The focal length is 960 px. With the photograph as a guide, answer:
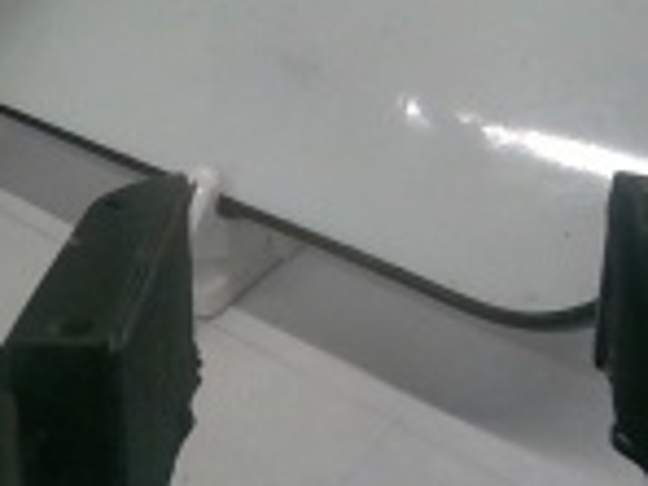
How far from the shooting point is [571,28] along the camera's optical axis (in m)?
0.19

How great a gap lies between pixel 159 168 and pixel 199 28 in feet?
0.13

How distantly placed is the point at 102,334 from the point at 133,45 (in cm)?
21.0

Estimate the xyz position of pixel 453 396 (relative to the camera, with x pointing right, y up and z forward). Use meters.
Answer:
(0.029, -0.035, 0.220)

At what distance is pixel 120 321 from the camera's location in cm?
7.5

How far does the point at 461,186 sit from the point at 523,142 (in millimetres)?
16

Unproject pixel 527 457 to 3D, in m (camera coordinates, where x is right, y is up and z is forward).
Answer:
(0.043, -0.045, 0.204)

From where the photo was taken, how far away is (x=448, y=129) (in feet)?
0.68

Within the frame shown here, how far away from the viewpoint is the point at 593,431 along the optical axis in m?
0.21

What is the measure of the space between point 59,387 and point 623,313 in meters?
0.06

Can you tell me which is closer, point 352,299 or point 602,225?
point 602,225

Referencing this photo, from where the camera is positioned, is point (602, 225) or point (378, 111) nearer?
point (602, 225)

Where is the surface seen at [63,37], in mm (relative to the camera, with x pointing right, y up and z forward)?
(-80, 64, 290)

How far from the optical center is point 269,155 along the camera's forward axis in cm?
23.5

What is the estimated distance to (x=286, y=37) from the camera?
0.24m

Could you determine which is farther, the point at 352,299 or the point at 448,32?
the point at 352,299

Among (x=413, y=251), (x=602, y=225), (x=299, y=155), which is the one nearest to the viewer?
(x=602, y=225)

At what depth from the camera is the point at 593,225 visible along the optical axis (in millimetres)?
186

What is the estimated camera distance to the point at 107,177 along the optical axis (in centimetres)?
31.5

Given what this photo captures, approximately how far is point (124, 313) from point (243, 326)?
174 millimetres

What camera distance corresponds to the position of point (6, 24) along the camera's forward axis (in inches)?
12.15

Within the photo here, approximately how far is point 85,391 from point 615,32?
0.488ft

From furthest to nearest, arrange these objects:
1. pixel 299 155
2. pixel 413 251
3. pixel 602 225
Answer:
1. pixel 299 155
2. pixel 413 251
3. pixel 602 225
